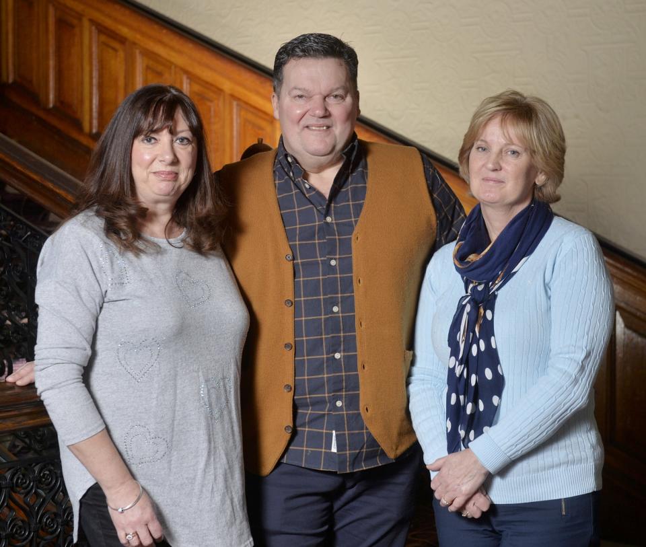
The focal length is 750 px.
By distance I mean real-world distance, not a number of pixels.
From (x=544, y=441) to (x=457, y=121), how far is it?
7.10ft

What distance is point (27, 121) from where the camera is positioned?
432 centimetres

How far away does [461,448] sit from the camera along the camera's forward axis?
176 centimetres

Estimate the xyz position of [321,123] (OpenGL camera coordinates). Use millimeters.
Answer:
(-3, 394, -1982)

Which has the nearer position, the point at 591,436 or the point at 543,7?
the point at 591,436

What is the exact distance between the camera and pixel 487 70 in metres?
3.46

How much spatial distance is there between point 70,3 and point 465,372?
3.27 m

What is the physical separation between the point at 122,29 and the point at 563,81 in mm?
2203

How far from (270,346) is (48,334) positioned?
608mm

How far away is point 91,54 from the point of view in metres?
4.03

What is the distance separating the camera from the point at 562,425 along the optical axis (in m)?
1.68

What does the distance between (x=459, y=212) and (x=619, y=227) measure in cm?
135

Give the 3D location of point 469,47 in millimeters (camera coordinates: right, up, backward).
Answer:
(679, 1049, -3500)

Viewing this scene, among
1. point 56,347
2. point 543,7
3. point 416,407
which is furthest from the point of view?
point 543,7

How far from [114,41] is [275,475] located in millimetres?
2816

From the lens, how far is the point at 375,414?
1.95m

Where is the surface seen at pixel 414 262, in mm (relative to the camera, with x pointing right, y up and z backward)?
(249, 31, -2057)

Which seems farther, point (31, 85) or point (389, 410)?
point (31, 85)

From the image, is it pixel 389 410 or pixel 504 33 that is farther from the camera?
pixel 504 33

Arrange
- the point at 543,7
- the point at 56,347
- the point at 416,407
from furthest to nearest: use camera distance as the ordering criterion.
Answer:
the point at 543,7 > the point at 416,407 > the point at 56,347

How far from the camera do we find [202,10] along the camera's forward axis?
4156mm

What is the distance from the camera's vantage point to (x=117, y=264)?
1612mm

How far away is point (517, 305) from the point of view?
1694 millimetres
